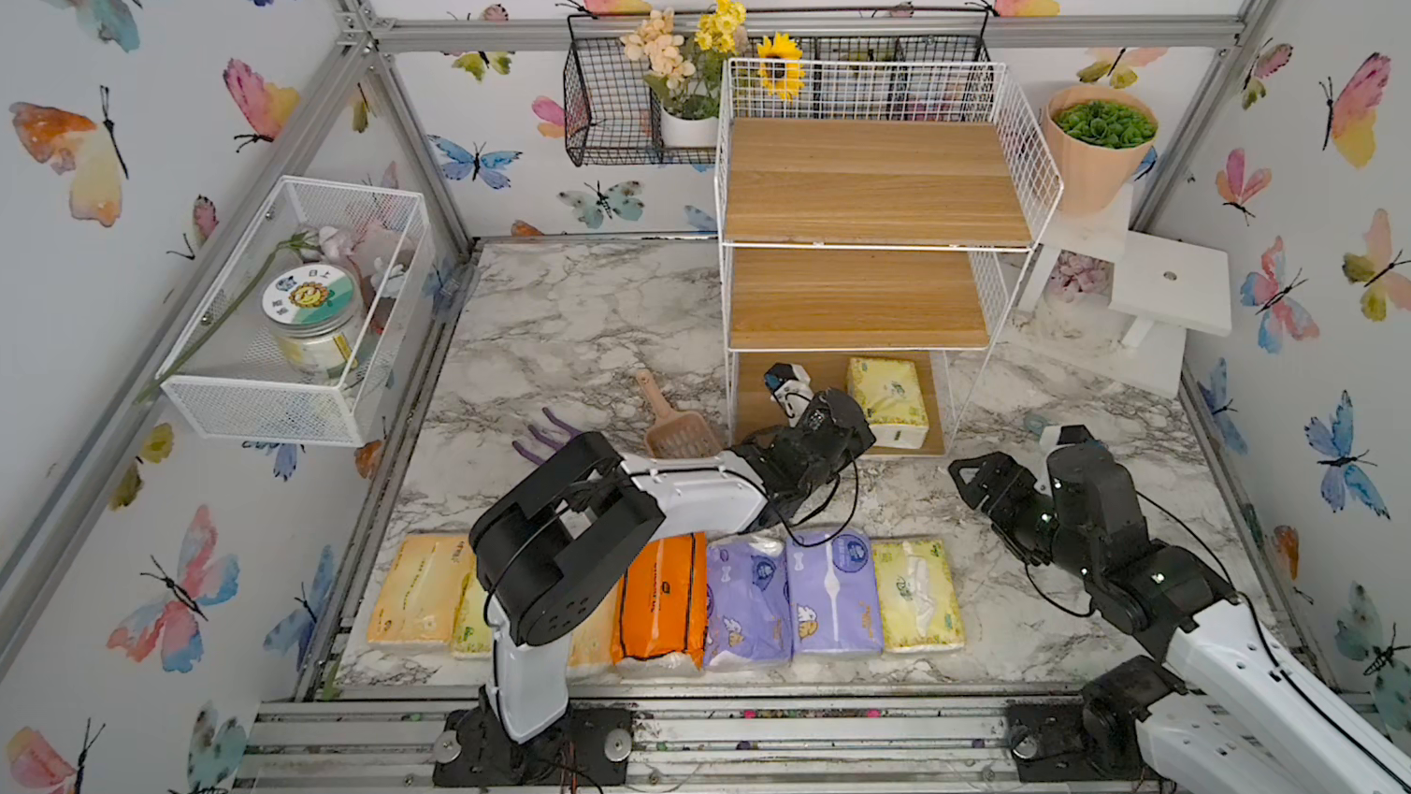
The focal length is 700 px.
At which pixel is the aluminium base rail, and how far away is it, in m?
(1064, 748), 0.743 m
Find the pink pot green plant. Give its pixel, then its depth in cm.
(1097, 142), 85.2 cm
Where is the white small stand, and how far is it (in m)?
(1165, 290), 0.954 m
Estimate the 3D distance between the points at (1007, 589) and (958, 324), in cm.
34.0
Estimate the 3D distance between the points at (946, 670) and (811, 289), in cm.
46.2
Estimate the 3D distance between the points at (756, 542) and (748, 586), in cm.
5.8
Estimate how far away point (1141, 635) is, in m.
0.580
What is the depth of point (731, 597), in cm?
81.1
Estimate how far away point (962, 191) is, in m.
0.710
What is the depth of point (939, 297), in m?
0.829
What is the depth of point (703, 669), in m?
0.786
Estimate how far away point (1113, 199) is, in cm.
94.6
